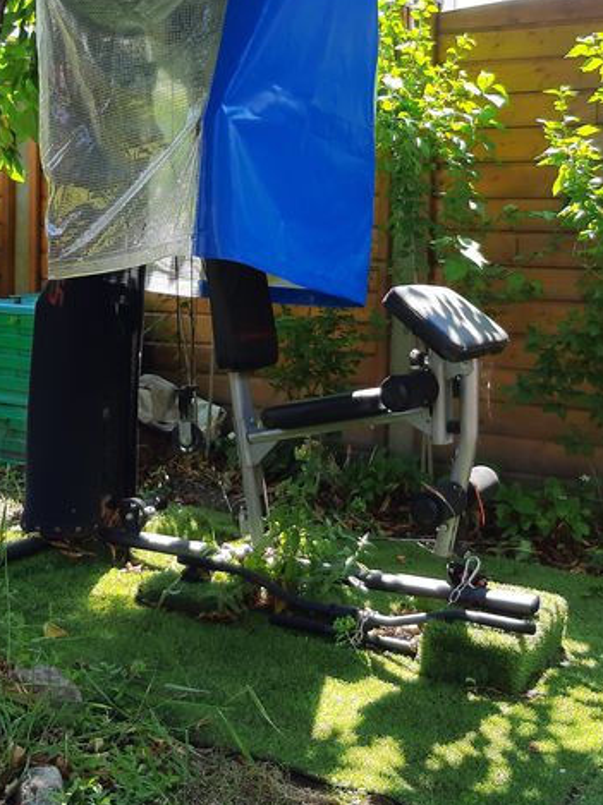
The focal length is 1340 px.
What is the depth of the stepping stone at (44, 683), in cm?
305.0
